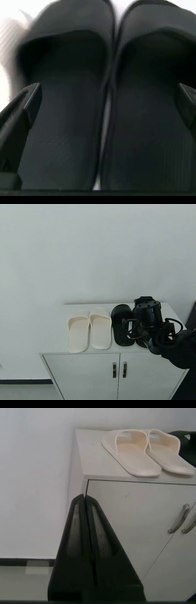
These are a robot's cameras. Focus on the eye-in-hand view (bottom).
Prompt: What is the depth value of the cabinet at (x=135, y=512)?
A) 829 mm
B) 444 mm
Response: B) 444 mm

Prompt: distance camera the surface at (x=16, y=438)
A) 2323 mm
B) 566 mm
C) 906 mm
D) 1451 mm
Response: B) 566 mm

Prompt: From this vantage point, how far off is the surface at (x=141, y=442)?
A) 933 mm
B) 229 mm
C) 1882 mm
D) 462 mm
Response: D) 462 mm

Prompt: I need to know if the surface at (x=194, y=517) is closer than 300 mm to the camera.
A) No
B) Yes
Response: A) No

